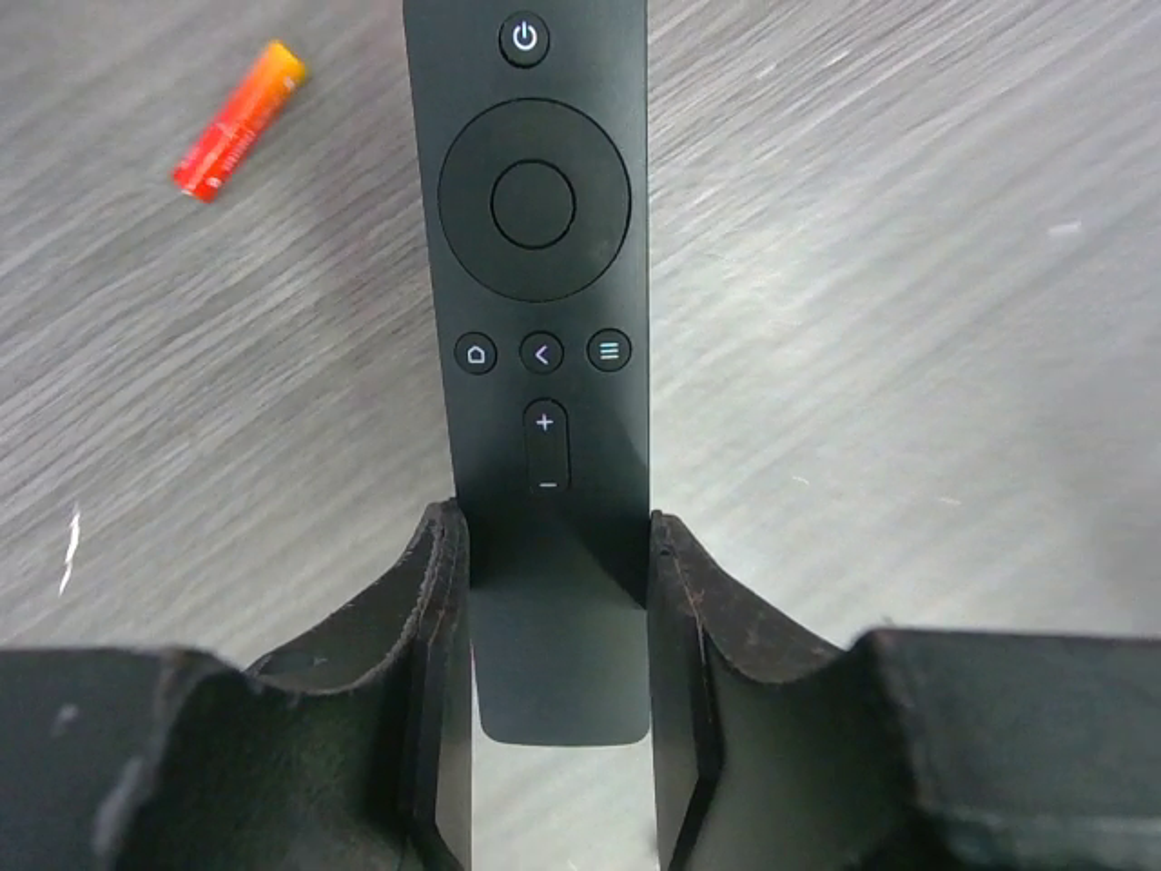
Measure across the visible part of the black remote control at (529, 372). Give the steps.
Actual size ≈ 3.6 cm
Endpoints: (443, 373), (648, 372)
Size in the image = √((648 - 443)² + (373 - 372)²) = 205 px
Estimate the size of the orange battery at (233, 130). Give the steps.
Actual size ≈ 4.2 cm
Endpoints: (187, 191), (292, 54)
Size in the image = √((292 - 187)² + (191 - 54)²) = 173 px
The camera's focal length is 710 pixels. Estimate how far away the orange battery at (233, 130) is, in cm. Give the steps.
Depth = focal length × actual size / size in the image = 710 × 4.2 / 173 = 17.2 cm
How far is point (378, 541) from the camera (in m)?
0.206
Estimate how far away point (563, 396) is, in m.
0.126
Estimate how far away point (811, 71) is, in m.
0.197
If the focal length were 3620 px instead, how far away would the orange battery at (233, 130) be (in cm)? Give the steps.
Depth = focal length × actual size / size in the image = 3620 × 4.2 / 173 = 87.9 cm
